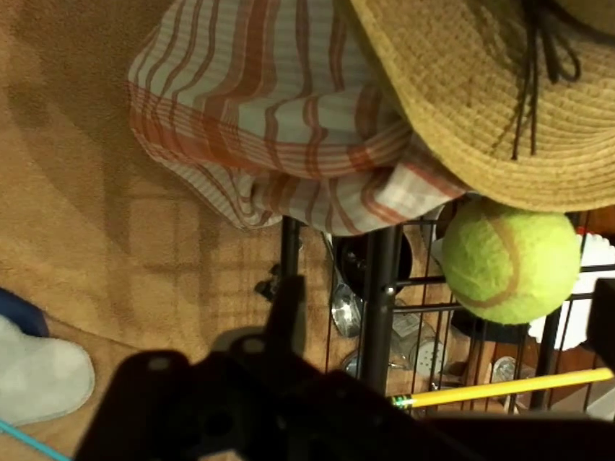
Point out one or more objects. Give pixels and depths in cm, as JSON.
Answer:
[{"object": "yellow pencil", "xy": [509, 387], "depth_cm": 30.0}]

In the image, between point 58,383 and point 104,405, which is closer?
point 104,405

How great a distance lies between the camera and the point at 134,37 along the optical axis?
0.49 metres

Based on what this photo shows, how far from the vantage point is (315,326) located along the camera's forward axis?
621 millimetres

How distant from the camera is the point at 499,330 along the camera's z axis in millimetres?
650

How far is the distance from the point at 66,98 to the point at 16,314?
20.1cm

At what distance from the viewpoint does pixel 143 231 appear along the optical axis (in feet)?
1.75

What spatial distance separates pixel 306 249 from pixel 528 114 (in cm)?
39.3

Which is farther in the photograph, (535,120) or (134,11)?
(134,11)

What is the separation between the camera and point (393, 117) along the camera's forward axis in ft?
0.71

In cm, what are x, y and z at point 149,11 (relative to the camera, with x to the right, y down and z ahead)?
(-13.9, -19.5, 48.6)

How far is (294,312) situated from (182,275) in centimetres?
44.3

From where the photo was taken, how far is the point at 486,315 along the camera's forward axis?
0.24 metres

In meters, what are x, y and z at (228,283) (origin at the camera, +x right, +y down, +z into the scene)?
(-0.084, 0.057, 0.573)

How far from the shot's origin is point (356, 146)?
220mm

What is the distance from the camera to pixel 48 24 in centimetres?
46.8

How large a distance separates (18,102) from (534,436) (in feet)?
1.66

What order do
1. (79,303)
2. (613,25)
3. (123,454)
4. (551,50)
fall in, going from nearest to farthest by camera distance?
(123,454)
(613,25)
(551,50)
(79,303)
